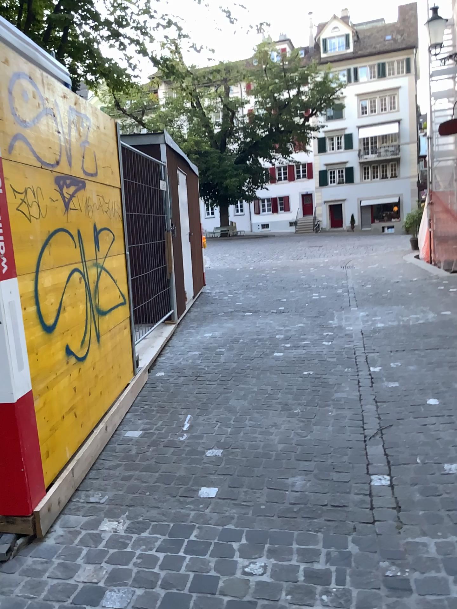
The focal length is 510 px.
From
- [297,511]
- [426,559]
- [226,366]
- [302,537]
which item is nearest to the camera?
[426,559]

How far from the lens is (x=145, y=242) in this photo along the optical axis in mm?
4801

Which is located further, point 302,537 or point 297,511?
point 297,511

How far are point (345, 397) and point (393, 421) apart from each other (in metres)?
0.52

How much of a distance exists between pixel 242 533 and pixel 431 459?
116 centimetres

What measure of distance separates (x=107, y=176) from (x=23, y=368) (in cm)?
180

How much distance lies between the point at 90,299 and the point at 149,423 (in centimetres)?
95

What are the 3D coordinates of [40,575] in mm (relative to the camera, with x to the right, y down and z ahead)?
(-709, 1053, 1914)

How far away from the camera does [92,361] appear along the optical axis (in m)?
3.09

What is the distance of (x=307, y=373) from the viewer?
4207 millimetres

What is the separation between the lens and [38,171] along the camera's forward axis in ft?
8.09

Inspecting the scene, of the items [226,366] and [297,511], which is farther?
[226,366]

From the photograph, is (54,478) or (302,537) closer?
(302,537)

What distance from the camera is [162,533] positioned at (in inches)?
86.4

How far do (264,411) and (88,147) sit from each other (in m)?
2.10

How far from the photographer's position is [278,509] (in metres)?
2.38

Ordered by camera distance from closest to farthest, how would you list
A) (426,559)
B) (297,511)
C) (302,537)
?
(426,559) → (302,537) → (297,511)

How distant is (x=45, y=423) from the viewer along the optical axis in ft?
7.83

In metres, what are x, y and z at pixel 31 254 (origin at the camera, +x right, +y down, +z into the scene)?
(-0.89, -0.20, 2.29)

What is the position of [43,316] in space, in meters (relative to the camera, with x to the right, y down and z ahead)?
(-0.88, 0.09, 2.41)

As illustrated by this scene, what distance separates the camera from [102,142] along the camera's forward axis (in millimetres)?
3439

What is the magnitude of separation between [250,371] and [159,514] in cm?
208

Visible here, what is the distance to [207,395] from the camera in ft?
12.7
